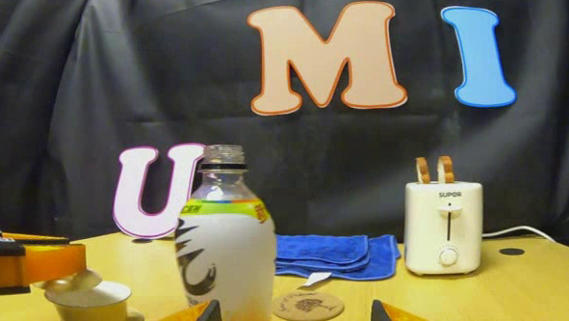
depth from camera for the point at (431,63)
28 inches
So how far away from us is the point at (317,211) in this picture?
32 inches
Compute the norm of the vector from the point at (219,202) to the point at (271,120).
26 inches
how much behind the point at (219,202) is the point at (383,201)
23 inches
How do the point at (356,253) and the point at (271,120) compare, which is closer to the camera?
the point at (356,253)
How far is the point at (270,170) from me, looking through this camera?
32 inches
